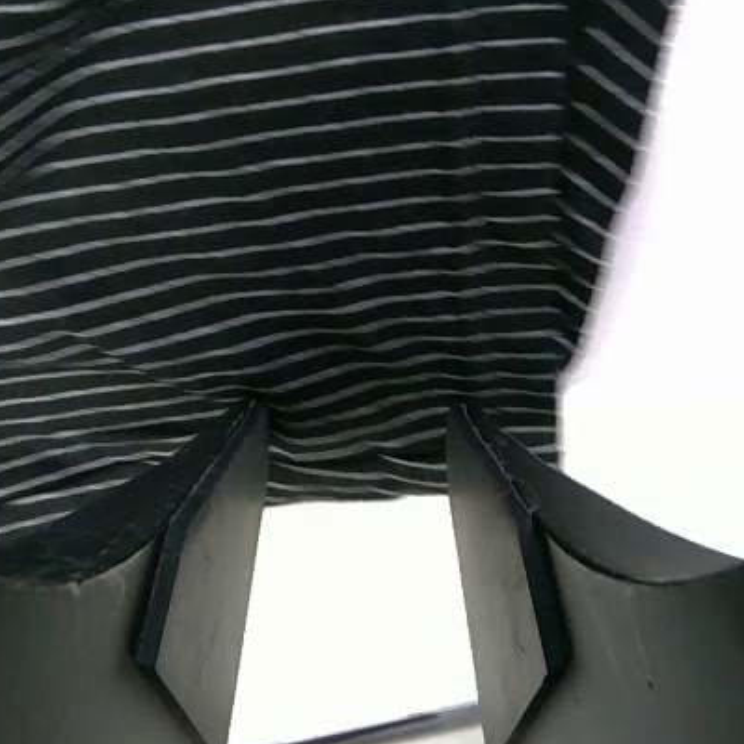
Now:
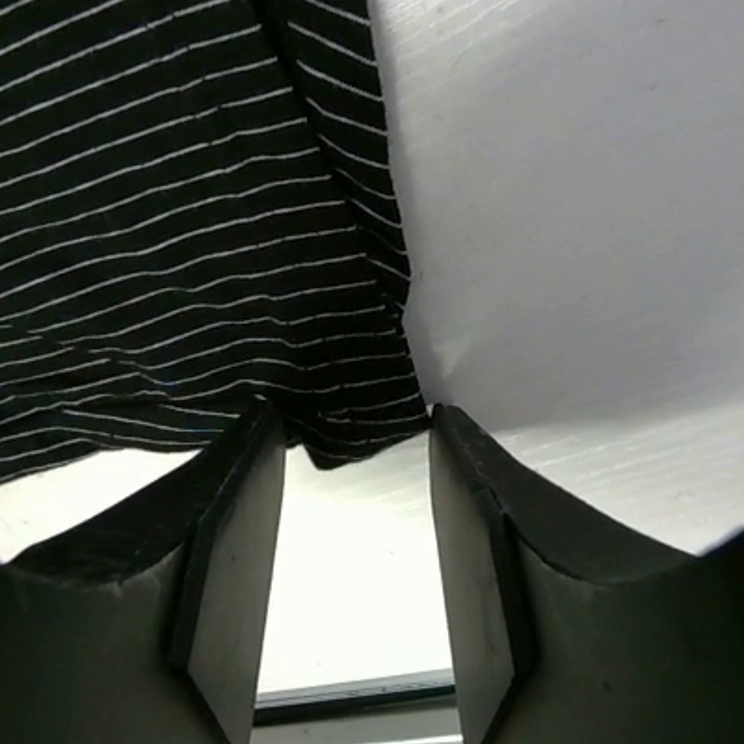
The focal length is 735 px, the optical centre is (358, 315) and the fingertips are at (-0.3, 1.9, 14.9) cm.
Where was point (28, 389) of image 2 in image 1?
[117, 438]
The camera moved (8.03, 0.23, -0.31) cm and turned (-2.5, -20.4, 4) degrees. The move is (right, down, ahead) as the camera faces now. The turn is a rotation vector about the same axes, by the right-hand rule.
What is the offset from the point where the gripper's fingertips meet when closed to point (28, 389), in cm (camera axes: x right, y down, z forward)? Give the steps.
In image 1: (117, 438)
Lens distortion: small
Without the rotation = (117, 438) rotated by (2.5, 20.4, -4) degrees = (395, 407)
Disparity in x = 395 - 28 = 367 px
Pixels from centre = 395 - 358 = 37 px
Depth = (focal length × move right - pixels from centre × move ahead) / disparity = (735 × 8.03 - 37 × (-0.31)) / 367 = (5902.05 - (-11.47)) / 367 = 5913.52 / 367 = 16.1 cm
Right of the camera = (x - centre x) × depth / focal length = (28 - 358) × 16.1 / 735 = -7.2 cm
Down from the camera = (y - centre y) × depth / focal length = (389 - 315) × 16.1 / 735 = 1.6 cm
From the fingertips = (right, down, depth) - fingertips = (-7.2, 1.6, 16.1) - (-0.3, 1.9, 14.9) = (-6.9, -0.3, 1.2) cm
Would closing now pinch that exact spot? no
